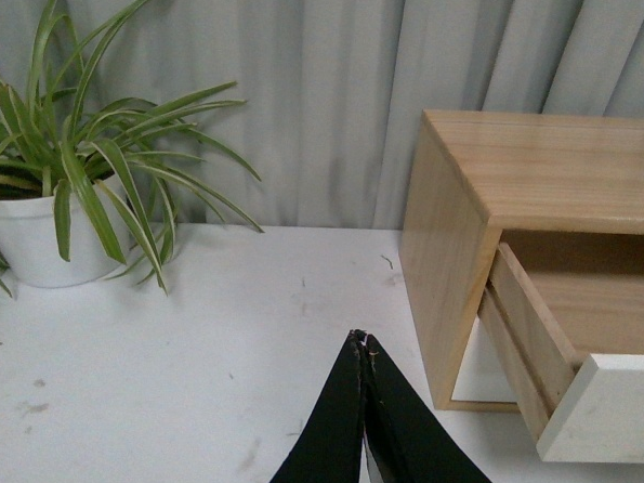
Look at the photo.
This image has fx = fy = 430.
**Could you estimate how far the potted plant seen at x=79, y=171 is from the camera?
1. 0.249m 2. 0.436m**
2

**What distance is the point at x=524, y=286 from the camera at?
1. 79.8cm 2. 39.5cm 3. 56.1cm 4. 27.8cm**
4

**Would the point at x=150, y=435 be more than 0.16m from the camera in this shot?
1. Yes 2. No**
1

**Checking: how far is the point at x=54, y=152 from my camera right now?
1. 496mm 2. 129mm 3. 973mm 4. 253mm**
1

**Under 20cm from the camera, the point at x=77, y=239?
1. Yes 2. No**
2

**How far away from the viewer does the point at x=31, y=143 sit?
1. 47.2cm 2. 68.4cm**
1

